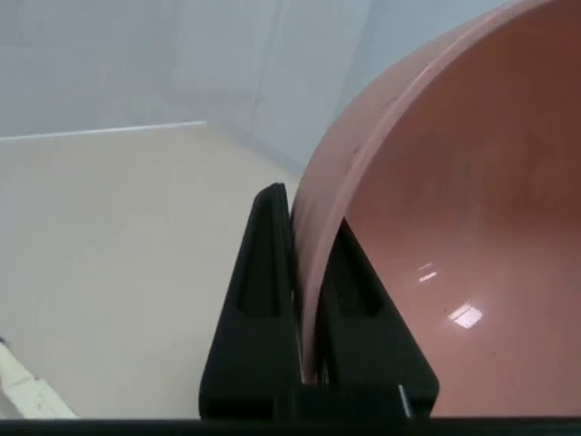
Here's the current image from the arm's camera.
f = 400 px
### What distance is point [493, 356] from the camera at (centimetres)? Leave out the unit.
16.0

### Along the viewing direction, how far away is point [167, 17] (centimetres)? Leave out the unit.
74.4

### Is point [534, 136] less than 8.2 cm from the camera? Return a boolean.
False

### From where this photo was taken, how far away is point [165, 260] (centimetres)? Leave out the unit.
51.5

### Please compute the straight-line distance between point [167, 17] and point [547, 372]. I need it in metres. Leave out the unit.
0.809

